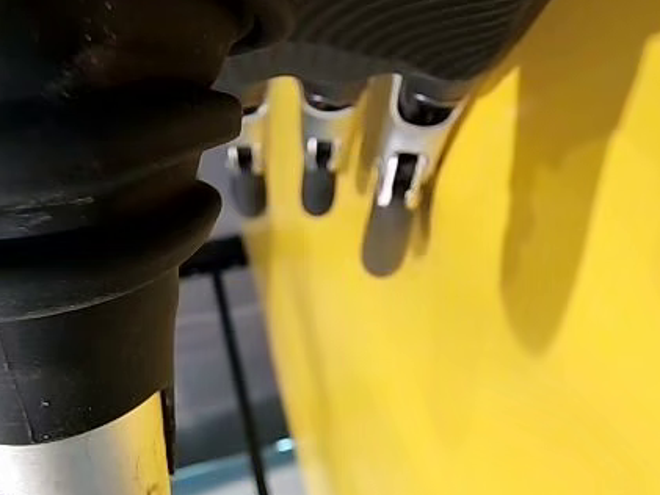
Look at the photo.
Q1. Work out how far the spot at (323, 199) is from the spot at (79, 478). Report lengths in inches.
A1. 5.9 inches

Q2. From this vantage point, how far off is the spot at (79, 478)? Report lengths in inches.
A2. 2.6 inches

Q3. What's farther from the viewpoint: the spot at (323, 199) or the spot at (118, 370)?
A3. the spot at (323, 199)

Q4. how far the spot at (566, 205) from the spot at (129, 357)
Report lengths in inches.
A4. 3.9 inches

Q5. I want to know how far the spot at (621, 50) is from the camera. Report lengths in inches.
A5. 3.8 inches

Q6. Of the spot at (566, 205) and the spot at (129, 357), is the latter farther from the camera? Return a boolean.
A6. false

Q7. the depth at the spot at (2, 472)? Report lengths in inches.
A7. 2.5 inches

